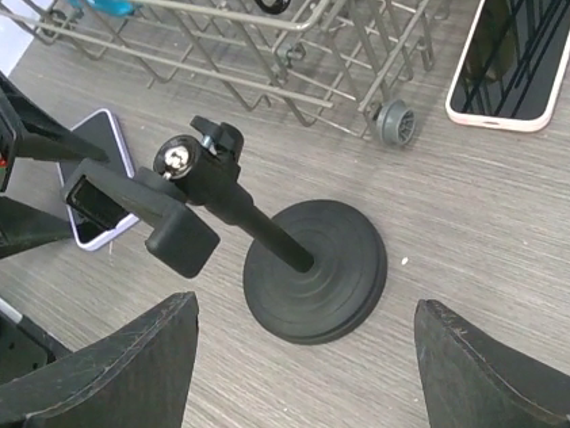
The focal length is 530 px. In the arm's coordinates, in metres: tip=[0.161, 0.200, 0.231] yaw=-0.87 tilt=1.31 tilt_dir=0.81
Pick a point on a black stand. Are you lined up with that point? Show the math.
Black stand: pixel (314, 274)
Where the gripper would land if lowered vertically: (443, 405)
Offset right in the image: about -0.079 m
Offset up in the image: about 0.093 m
Image right, in the arm's axes = (cos(yaw), sin(yaw)) = (cos(-0.87), sin(-0.87)) = (0.645, -0.764)
Image up, in the arm's axes = (-sin(yaw), cos(yaw)) = (0.764, 0.645)
Move = offset right * image right + offset up * image up = -0.079 * (0.645, -0.764) + 0.093 * (0.764, 0.645) = (0.020, 0.120) m
Target = tip + move = (0.161, 0.200) + (0.020, 0.120) = (0.181, 0.320) m
Distance to move = sqrt(0.020^2 + 0.120^2) = 0.122 m
Lined up (within 0.02 m)? 0.122 >= 0.02, so no
